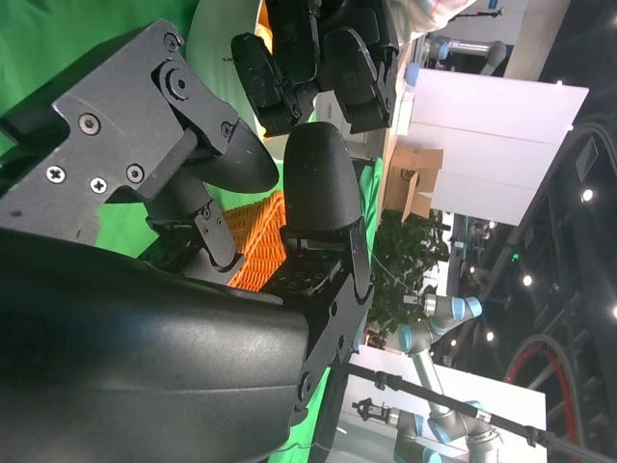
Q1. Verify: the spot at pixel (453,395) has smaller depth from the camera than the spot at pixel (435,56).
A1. yes

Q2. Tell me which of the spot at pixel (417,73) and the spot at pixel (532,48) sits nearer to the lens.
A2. the spot at pixel (417,73)

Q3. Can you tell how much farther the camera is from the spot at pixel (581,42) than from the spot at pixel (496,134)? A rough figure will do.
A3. The spot at pixel (581,42) is farther by 1.8 metres.

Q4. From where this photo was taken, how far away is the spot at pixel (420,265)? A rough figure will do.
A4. 4.4 metres from the camera.

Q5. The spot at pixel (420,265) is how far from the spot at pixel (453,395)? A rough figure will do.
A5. About 2.6 metres apart.

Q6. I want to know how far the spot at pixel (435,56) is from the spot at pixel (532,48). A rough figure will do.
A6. Around 2.6 metres.

